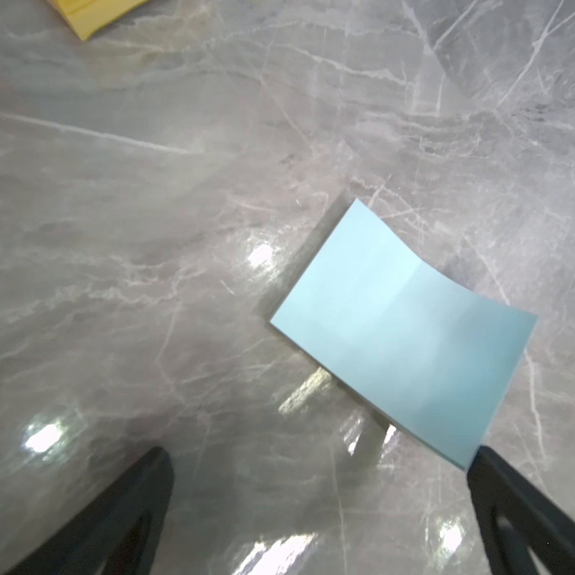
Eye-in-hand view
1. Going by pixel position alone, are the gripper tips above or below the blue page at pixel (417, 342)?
In the photo, the gripper tips are below the blue page at pixel (417, 342).
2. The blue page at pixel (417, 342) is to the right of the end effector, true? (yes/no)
yes
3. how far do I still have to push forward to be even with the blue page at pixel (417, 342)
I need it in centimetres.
Around 3.3 cm forward.
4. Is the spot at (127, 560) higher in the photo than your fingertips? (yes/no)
No.
